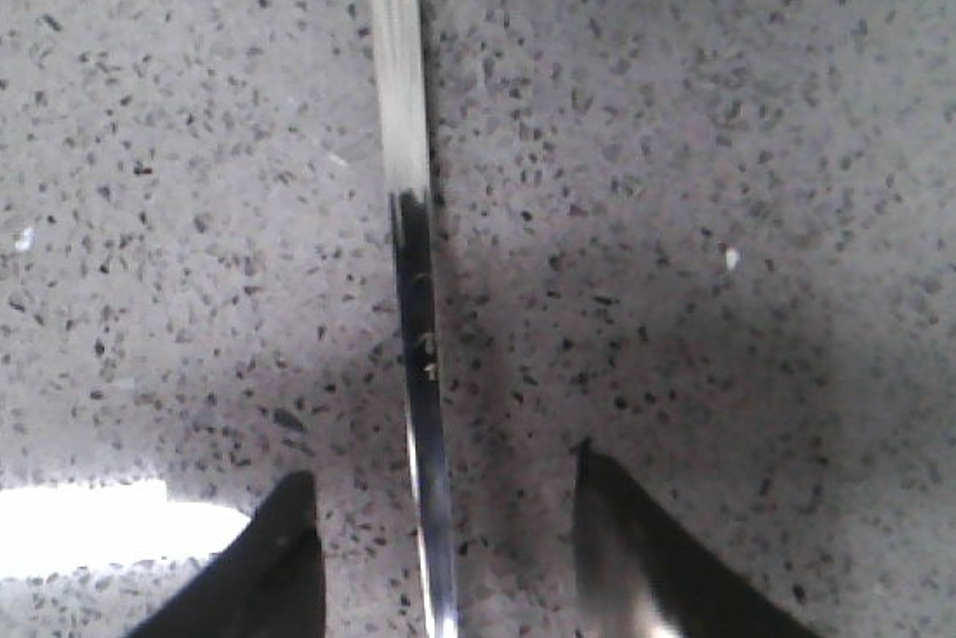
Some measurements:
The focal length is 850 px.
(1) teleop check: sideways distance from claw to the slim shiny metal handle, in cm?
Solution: 1.1 cm to the left
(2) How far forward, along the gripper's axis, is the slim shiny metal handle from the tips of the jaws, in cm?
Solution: 6.6 cm
